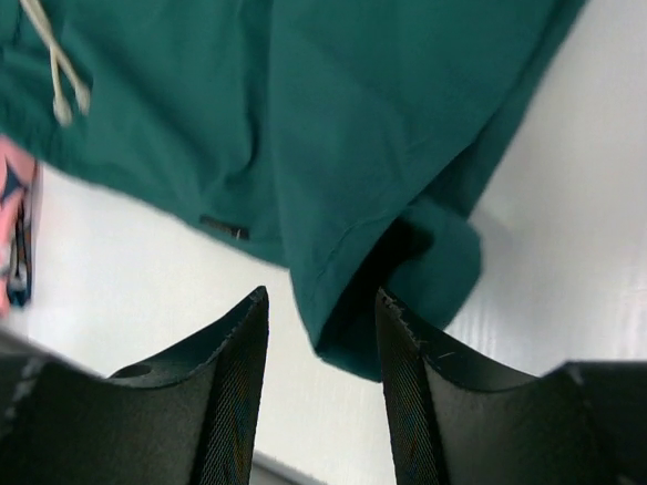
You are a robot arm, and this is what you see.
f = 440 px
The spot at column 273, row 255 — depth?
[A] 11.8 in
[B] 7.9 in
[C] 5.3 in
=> A
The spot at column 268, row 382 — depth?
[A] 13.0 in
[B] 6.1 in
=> A
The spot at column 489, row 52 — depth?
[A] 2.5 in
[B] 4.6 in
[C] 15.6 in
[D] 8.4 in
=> D
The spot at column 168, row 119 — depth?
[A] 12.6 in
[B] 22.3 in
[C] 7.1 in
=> A
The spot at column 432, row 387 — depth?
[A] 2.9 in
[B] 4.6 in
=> A
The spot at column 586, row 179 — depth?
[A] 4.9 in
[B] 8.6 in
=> B
